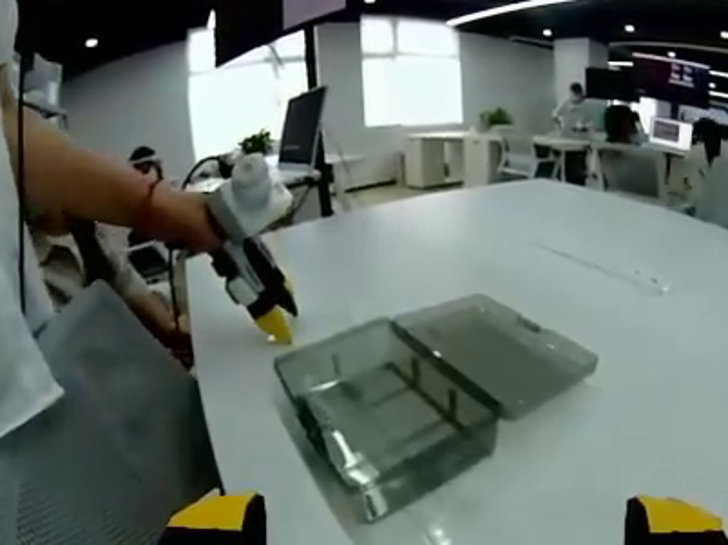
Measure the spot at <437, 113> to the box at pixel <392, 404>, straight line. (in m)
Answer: Best guess: 5.825 meters.
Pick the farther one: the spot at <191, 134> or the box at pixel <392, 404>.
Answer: My answer is the spot at <191, 134>.
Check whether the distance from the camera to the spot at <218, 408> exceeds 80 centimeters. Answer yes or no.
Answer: no
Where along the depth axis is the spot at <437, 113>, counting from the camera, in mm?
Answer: It's 5444 millimeters away.
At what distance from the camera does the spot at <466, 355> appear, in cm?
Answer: Looks like 31.9 centimeters.
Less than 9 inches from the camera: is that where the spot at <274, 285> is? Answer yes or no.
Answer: no
